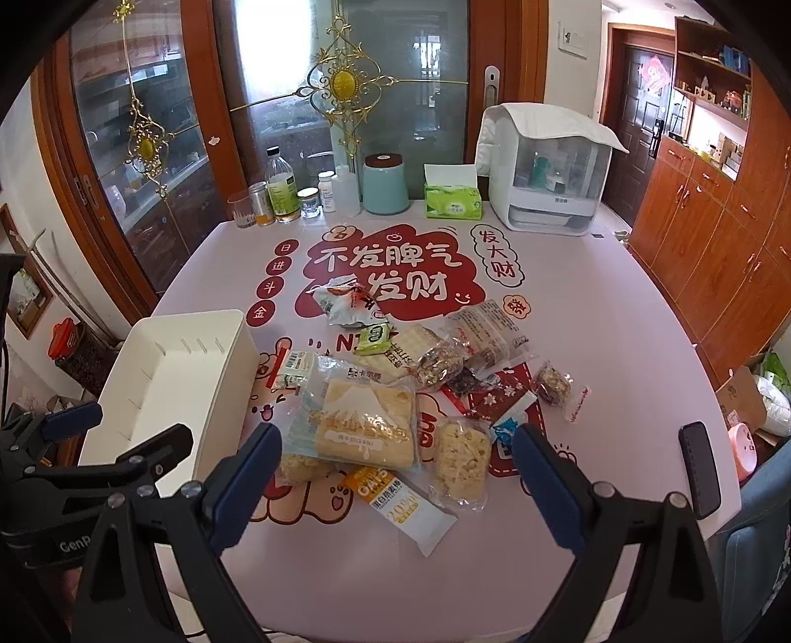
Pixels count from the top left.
Quick check: width of the small green sachet?
A: 4.3 cm
B: 8.9 cm
C: 1.0 cm
D: 2.1 cm
A
Quick one: depth of the yellow crisp-rice cake?
A: 104.4 cm
B: 29.4 cm
C: 196.8 cm
D: 55.4 cm
B
How far from the mountain at (363, 421) is the orange-and-white oat bar wrapper at (403, 504)?
A: 5.9 cm
B: 28.2 cm
C: 9.9 cm
D: 16.7 cm
C
Could you check which is nearer to the camera, the small green sachet or the green tissue box?
A: the green tissue box
B: the small green sachet
B
Based on this photo, what's the distance between the teal canister at (385, 184) and the pale pink printed cloth at (568, 276)?
A: 43.9 cm
B: 89.2 cm
A
